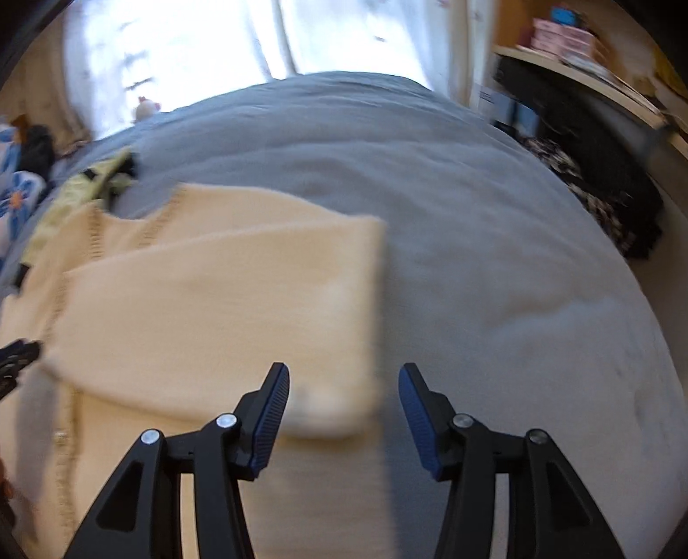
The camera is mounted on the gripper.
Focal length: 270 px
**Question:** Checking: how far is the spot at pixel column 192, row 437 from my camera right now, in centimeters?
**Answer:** Roughly 6 cm.

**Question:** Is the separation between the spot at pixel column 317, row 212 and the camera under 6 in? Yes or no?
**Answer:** no

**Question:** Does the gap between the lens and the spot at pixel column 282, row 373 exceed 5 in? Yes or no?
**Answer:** no

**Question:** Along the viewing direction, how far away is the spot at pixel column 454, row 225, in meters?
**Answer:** Its depth is about 0.27 m.

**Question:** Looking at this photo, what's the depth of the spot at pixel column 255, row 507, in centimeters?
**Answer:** 10 cm or so.

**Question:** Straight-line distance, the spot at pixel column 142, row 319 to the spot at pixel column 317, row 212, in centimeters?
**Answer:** Roughly 19 cm.

